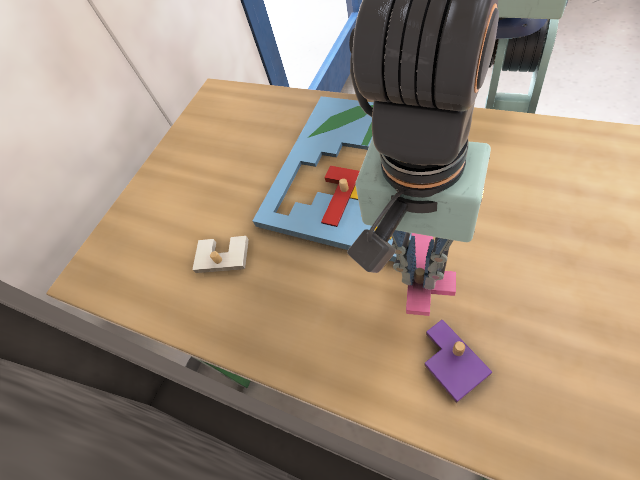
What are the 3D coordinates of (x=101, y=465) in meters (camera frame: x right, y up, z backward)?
(-0.226, -0.233, -0.414)

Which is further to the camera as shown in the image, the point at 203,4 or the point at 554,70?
the point at 554,70

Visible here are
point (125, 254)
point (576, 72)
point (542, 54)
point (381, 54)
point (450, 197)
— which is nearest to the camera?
point (381, 54)

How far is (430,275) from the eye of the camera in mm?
437

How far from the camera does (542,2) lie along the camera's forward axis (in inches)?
23.94

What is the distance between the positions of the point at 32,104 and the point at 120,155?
21.3 centimetres

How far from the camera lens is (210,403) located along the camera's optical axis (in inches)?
53.13

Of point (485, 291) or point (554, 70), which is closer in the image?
point (485, 291)

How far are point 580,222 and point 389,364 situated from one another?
1.094 ft

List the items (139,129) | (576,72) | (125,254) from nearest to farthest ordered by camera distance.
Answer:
(125,254) → (139,129) → (576,72)

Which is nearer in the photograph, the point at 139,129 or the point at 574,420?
the point at 574,420

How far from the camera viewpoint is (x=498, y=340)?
497 millimetres

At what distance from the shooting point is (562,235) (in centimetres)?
55.3

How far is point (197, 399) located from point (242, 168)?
961 millimetres

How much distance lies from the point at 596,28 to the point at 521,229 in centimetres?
200.2

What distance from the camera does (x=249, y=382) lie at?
1.35 m

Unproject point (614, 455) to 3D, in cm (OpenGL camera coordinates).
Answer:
(30.6, -22.4, -41.6)

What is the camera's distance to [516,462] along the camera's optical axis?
0.43 metres

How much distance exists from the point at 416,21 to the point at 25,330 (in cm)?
106.8

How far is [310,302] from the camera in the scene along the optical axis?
573 mm

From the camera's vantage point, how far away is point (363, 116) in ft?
2.37

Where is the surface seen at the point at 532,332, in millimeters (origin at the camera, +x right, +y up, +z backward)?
(262, -114, -494)

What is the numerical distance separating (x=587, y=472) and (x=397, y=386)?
0.21 metres
